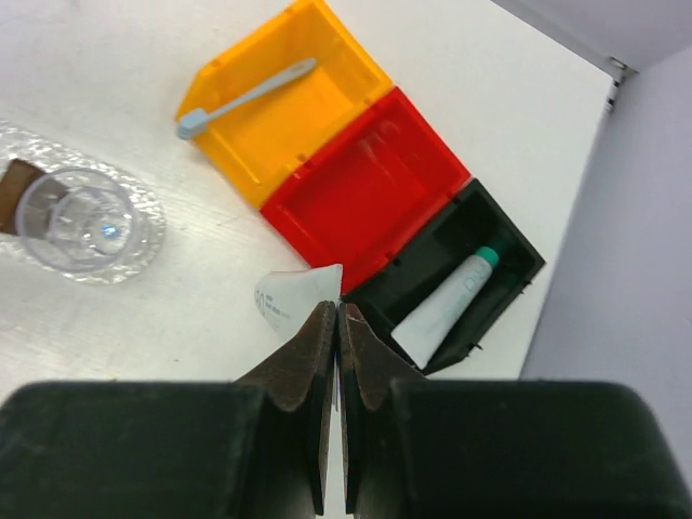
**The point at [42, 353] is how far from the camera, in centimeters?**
40 cm

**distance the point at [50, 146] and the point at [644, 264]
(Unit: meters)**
0.63 m

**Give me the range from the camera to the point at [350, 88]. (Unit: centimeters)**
46 cm

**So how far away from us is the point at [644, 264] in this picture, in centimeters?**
46 cm

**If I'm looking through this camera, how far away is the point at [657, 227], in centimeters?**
46 cm

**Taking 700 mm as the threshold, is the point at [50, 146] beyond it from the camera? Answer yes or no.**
no

